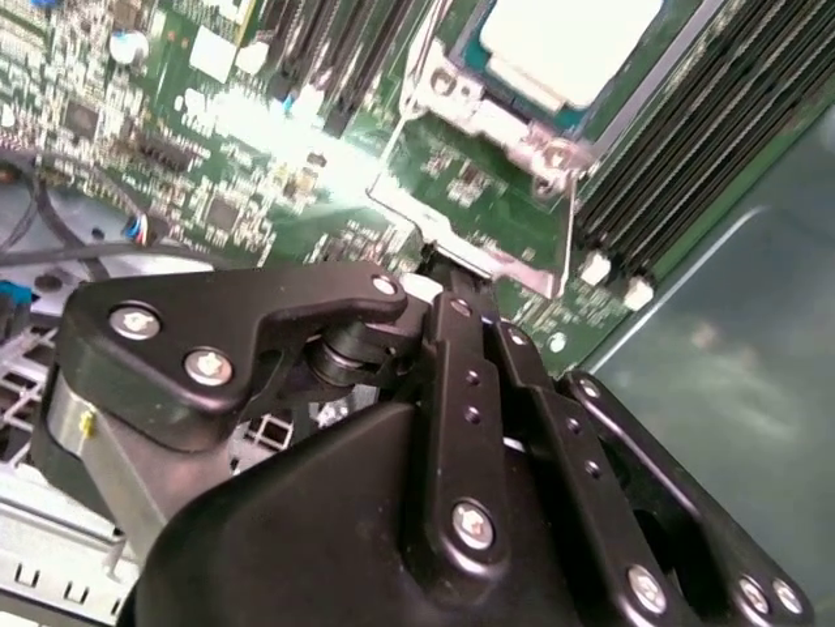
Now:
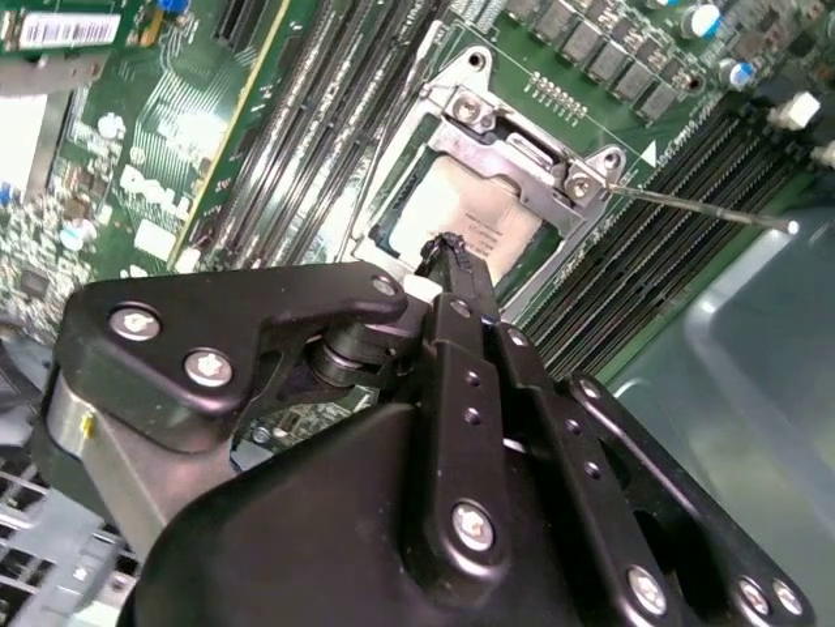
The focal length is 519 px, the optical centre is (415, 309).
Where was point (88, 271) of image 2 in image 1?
[139, 99]
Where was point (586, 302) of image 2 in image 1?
[702, 112]
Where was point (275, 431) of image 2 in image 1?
hidden
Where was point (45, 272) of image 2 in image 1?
[93, 104]
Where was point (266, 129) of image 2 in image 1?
out of view
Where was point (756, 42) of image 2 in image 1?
out of view
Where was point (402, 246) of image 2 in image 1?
[495, 39]
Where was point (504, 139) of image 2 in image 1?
out of view
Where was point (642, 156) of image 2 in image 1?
out of view
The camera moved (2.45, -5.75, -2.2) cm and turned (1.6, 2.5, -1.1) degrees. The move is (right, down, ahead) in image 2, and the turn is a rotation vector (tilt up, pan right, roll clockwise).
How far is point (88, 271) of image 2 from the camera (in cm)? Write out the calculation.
Same point in image 1: (139, 99)
Lens distortion: small
Without the rotation = (139, 99) rotated by (-1.6, -2.5, 1.1) degrees = (117, 105)
Shift in y = 105 - 271 = -166 px
Pixels from centre = 105 - 309 = -204 px
Depth = (focal length × move down - pixels from centre × move ahead) / shift = (519 × (-5.75) - (-204) × (-2.2)) / (-166) = (-2984.25 - 448.8) / (-166) = -3433.05 / (-166) = 20.7 cm
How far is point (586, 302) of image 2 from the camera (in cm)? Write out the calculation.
Same point in image 1: (702, 112)
Lens distortion: small
Without the rotation = (702, 112) rotated by (-1.6, -2.5, 1.1) degrees = (674, 138)
Shift in y = 138 - 302 = -164 px
Pixels from centre = 138 - 309 = -171 px
Depth = (focal length × move down - pixels from centre × move ahead) / shift = (519 × (-5.75) - (-171) × (-2.2)) / (-164) = (-2984.25 - 376.2) / (-164) = -3360.45 / (-164) = 20.5 cm
